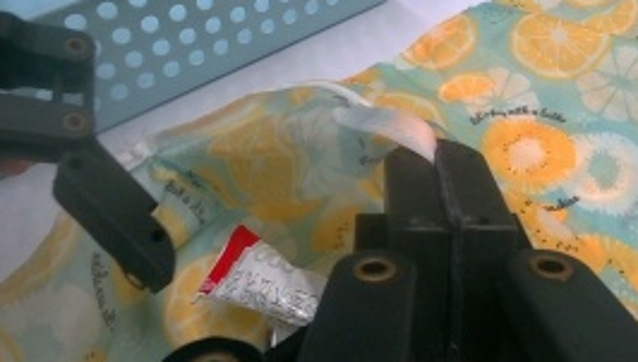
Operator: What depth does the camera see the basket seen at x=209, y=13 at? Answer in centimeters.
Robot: Roughly 28.0 centimeters from the viewpoint.
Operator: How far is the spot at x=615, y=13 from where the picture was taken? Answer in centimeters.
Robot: The camera is 27.9 centimeters from the spot at x=615, y=13.
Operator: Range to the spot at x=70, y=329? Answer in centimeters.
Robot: Maybe 20.0 centimeters.
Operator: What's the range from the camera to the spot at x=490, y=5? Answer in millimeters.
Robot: It's 298 millimeters away.
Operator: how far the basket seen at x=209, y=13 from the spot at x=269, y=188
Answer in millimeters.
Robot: Estimated: 127 millimeters.
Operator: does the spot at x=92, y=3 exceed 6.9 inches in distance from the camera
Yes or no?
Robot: Yes
